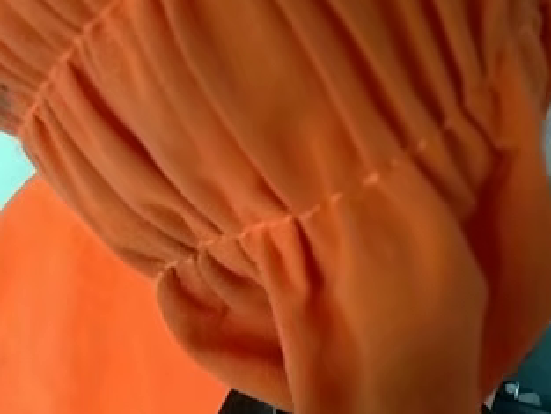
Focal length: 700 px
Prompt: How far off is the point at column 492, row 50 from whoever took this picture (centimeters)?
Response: 6.7

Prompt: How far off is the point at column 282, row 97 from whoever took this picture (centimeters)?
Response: 6.5

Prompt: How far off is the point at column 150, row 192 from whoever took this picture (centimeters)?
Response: 7.8

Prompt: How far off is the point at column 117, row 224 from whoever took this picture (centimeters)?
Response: 8.6

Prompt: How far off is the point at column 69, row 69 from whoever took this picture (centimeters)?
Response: 8.0

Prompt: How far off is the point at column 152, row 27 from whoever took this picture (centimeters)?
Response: 6.9

